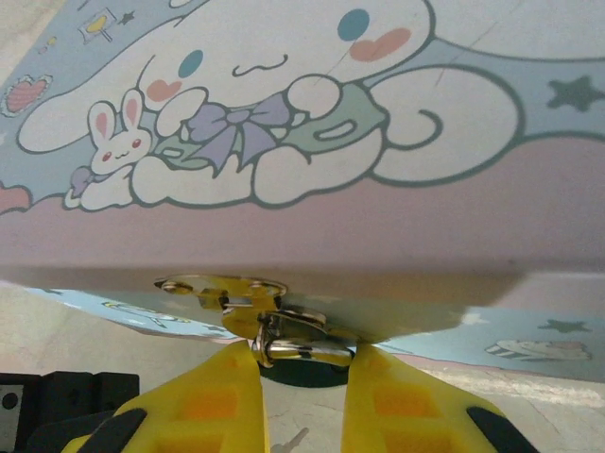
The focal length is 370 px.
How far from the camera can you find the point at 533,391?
0.508 feet

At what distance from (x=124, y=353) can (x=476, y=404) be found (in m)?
0.273

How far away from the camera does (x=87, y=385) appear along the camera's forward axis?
166 millimetres

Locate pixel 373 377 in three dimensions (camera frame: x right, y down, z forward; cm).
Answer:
(1.5, 3.0, 7.3)

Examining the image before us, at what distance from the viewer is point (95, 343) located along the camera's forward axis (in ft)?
0.952

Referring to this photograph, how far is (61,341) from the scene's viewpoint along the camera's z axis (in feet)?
1.018

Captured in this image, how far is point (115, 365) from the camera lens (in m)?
0.281

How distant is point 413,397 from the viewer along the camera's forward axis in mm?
65

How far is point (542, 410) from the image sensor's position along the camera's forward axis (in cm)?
15.4

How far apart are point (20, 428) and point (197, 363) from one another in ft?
0.354

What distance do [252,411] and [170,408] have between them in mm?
14

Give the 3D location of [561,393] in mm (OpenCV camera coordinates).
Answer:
(107, 68, 150)

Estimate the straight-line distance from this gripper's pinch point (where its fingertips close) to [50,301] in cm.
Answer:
30.6

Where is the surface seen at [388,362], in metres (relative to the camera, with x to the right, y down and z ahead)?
(0.019, 0.028, 0.077)

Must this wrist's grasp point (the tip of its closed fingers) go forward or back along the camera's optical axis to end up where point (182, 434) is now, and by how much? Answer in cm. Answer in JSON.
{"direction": "back", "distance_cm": 3.6}

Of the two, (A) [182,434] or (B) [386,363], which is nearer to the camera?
(A) [182,434]

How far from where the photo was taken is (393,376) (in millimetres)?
73

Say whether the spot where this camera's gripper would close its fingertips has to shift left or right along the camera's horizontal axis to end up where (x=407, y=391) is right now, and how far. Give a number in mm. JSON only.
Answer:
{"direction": "right", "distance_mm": 19}

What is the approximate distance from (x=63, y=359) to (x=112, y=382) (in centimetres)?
18.0

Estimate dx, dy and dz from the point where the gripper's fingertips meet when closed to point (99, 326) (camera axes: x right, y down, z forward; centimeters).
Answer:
(-15.5, 4.1, 19.2)

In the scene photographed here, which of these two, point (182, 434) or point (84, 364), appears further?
point (84, 364)

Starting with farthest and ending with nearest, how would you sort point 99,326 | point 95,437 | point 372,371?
point 99,326 > point 372,371 > point 95,437

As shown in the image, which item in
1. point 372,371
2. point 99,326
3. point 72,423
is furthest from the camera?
point 99,326

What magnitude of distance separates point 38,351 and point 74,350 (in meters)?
0.055

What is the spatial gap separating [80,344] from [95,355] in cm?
1.8

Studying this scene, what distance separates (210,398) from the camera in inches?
2.65

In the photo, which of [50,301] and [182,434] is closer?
[182,434]
